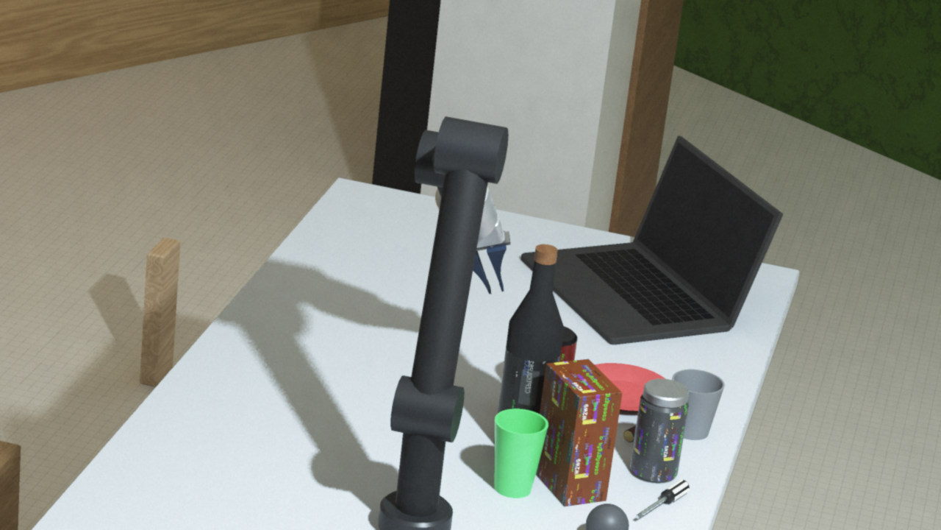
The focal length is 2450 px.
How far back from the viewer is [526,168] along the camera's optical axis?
17.823ft

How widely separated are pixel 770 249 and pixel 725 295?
2547mm

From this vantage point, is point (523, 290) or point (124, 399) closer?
point (523, 290)

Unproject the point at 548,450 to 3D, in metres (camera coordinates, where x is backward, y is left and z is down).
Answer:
(-3.307, -0.105, 0.249)

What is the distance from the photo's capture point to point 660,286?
3926 millimetres

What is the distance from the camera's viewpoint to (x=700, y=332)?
3.804 metres

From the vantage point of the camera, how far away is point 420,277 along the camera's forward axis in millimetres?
3894

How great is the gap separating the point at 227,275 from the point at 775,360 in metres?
1.318

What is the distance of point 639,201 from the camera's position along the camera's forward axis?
20.109ft

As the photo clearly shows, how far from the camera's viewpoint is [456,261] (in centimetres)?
306.3

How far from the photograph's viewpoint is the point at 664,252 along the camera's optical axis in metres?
4.000

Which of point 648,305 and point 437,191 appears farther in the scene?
point 648,305

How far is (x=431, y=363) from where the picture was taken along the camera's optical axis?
10.098 ft

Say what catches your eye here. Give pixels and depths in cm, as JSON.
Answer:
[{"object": "cup", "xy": [700, 400], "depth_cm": 345.2}]

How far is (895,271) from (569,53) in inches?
55.87

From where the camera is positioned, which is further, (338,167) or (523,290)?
(338,167)

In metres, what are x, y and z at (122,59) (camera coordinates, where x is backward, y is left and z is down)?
(-7.043, 0.999, -0.590)

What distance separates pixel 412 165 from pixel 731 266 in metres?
2.606
